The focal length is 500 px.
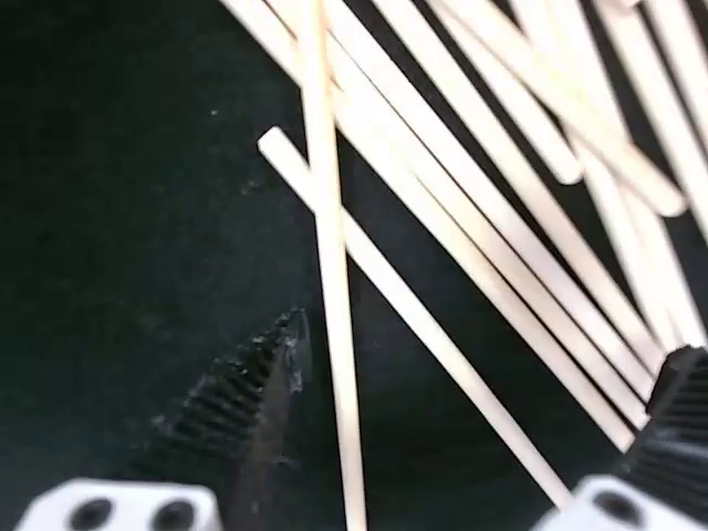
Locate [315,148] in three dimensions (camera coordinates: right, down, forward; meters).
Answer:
(-0.007, -0.023, 0.107)

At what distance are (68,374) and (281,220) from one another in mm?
67

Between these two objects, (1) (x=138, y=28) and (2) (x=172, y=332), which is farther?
(2) (x=172, y=332)

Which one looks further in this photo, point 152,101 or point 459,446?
point 459,446

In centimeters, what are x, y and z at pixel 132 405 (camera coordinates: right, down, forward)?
(-5.6, 3.9, 13.2)

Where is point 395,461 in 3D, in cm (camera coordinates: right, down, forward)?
(1.4, 6.0, 14.8)

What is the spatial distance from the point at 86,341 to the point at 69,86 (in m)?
0.060

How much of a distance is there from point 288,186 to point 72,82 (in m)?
0.048

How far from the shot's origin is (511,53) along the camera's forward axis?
10.4 cm

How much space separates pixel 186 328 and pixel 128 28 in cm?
6.8

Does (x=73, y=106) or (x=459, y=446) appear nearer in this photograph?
(x=73, y=106)

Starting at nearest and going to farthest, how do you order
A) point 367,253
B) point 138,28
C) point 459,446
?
1. point 138,28
2. point 367,253
3. point 459,446

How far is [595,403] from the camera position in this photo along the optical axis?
5.70 inches

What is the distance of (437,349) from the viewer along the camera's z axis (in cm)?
13.4

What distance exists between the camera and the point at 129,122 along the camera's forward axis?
0.105 metres

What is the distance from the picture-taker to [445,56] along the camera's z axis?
0.105 meters

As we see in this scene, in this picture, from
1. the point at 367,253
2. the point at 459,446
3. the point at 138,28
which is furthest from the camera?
the point at 459,446

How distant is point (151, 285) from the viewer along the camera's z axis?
4.71 inches

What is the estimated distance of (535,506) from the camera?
161mm

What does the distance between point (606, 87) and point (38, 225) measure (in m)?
0.129

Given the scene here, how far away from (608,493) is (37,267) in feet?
0.394

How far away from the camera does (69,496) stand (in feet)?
0.239

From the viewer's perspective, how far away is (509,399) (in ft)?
0.469
